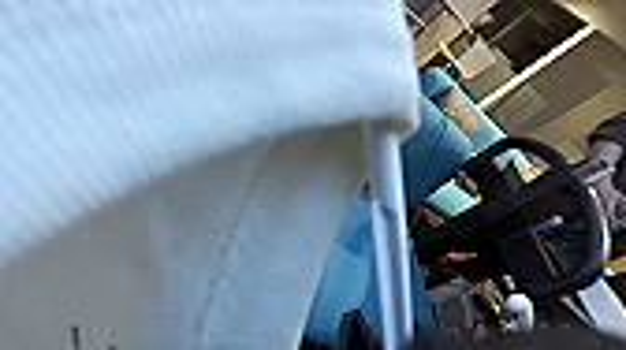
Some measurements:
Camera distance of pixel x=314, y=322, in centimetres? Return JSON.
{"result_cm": 68.9}
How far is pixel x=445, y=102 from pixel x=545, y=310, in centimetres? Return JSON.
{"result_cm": 138.1}
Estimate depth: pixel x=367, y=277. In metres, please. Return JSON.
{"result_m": 0.825}
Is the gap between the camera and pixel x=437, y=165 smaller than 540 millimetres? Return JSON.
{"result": false}
